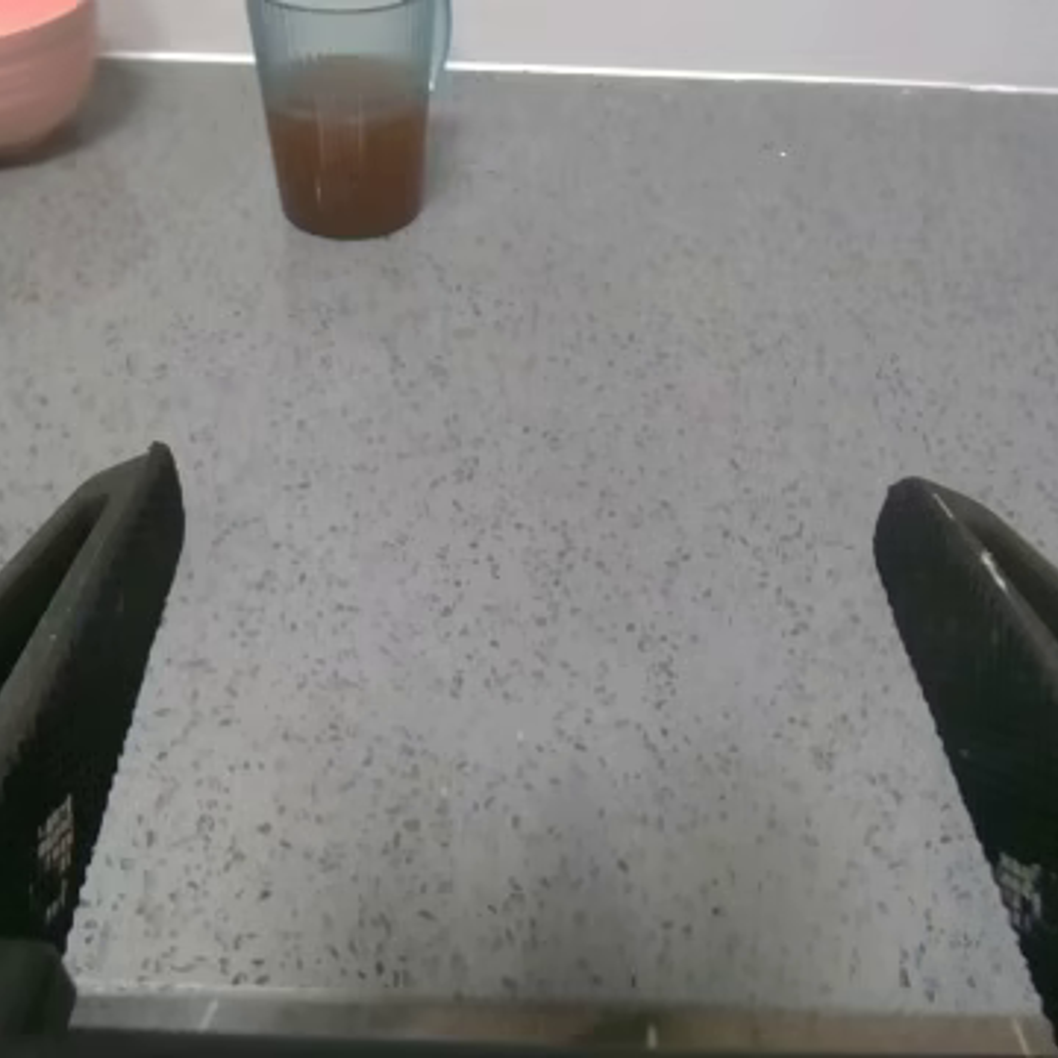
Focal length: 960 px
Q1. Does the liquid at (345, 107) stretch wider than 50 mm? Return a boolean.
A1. true

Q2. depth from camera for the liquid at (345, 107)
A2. 414 mm

